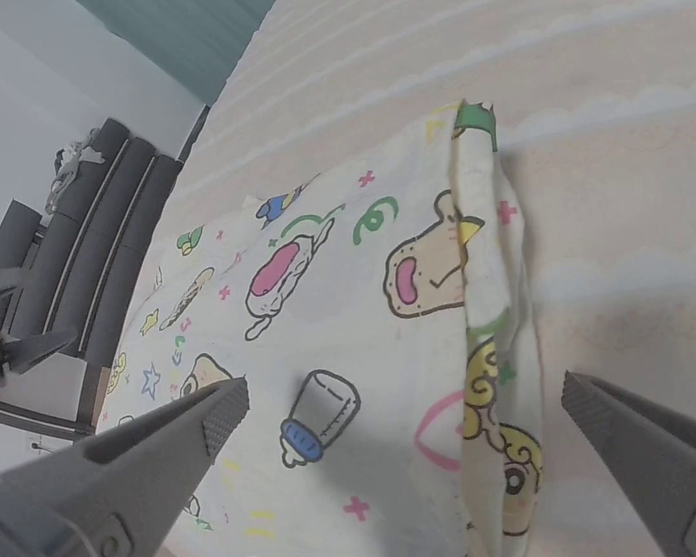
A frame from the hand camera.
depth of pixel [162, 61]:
1641 mm.
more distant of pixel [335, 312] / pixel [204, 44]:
Pixel [204, 44].
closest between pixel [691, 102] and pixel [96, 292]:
Pixel [691, 102].
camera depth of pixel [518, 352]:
107 mm.
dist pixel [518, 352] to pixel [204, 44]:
2162 mm.
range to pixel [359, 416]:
99 mm.
